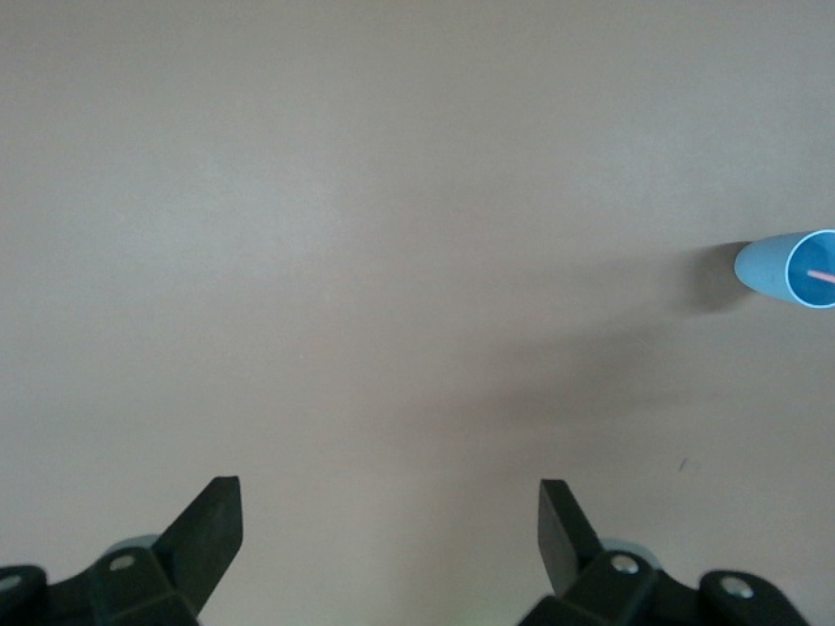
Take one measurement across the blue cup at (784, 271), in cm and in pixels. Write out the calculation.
Physical size ≈ 6.8 cm
Opposite edges: (784, 235), (784, 299)
Size in the image = 299 - 235 = 64 px
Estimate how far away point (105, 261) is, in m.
0.593
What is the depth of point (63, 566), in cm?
65.5
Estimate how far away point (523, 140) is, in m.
0.572
